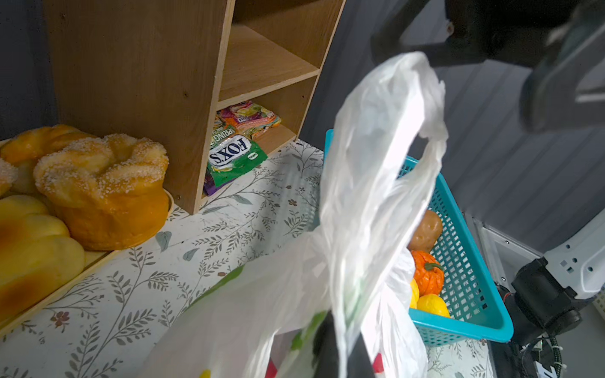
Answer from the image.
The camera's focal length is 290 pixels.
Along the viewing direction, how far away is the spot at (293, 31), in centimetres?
Roughly 58 centimetres.
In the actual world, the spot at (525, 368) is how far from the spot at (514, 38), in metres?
Close to 0.49 metres.
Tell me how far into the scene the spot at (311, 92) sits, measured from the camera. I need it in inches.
Close to 24 inches.
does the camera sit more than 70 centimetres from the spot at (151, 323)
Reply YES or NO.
NO
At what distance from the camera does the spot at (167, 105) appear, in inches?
It's roughly 15 inches from the lens.
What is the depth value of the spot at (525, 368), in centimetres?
Approximately 41 centimetres.
